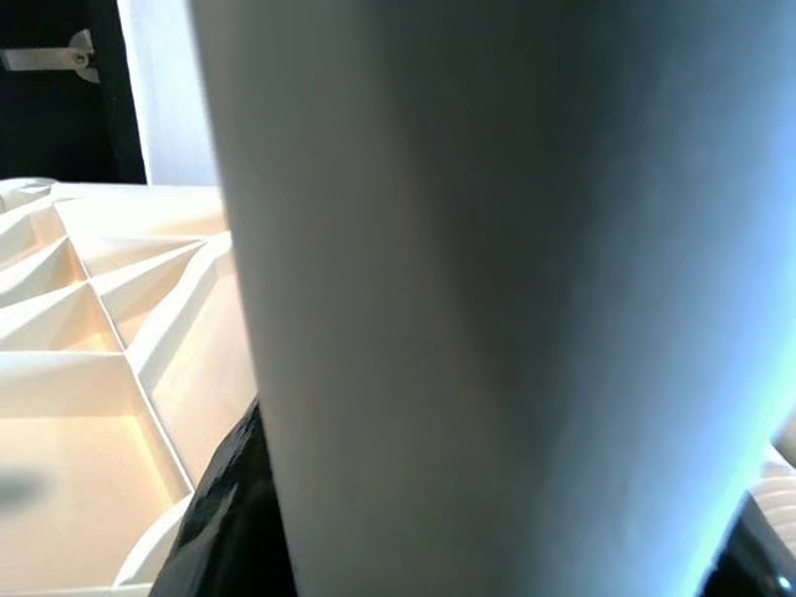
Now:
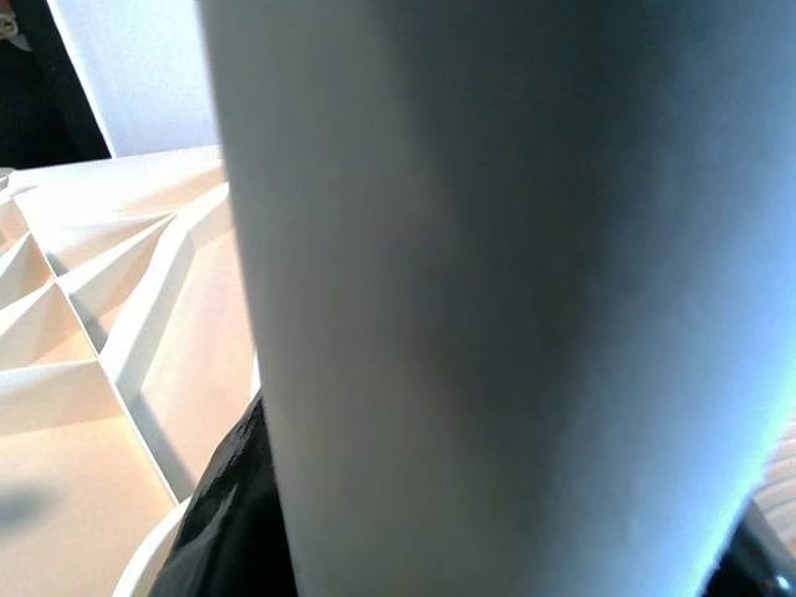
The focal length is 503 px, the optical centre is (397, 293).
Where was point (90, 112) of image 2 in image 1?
[137, 142]
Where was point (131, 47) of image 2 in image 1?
[189, 92]
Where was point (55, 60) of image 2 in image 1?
[117, 93]
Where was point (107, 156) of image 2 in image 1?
[146, 183]
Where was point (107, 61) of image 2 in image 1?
[165, 101]
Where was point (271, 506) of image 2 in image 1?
on the gripper
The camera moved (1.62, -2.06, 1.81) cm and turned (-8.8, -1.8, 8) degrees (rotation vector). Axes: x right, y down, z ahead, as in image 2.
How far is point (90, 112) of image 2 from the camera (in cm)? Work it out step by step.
Same point in image 1: (137, 142)
Lens distortion: small
Without the rotation = (137, 142) rotated by (8.8, 1.8, -8) degrees = (119, 96)
Shift in x = 119 - 90 = 29 px
Pixels from centre = 119 - 397 = -278 px
Depth = (focal length · move right - pixels from centre · move ahead) / shift = (503 · 1.62 - (-278) · 1.81) / 29 = (814.86 - (-503.18)) / 29 = 1318.04 / 29 = 45.4 cm
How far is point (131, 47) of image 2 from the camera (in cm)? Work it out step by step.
Same point in image 1: (189, 92)
Lens distortion: small
Without the rotation = (189, 92) rotated by (8.8, 1.8, -8) degrees = (160, 33)
Shift in x = 160 - 131 = 29 px
Pixels from centre = 160 - 397 = -237 px
Depth = (focal length · move right - pixels from centre · move ahead) / shift = (503 · 1.62 - (-237) · 1.81) / 29 = (814.86 - (-428.97)) / 29 = 1243.83 / 29 = 42.9 cm
